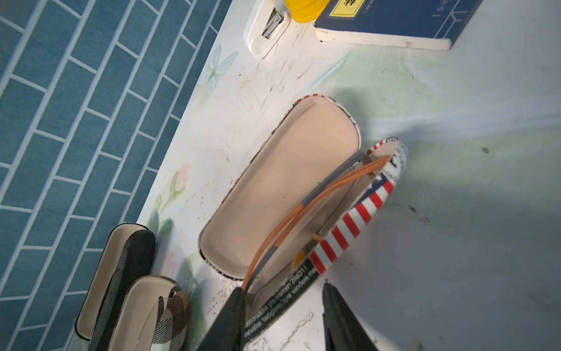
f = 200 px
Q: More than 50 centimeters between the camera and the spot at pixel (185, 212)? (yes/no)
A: No
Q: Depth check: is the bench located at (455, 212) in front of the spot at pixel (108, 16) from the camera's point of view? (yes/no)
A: Yes
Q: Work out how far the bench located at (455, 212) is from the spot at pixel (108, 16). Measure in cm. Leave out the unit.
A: 54
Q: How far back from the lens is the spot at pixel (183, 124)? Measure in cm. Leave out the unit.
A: 39
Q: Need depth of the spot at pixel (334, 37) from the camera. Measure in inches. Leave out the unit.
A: 8
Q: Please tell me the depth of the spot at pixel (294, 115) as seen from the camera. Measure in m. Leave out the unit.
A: 0.14
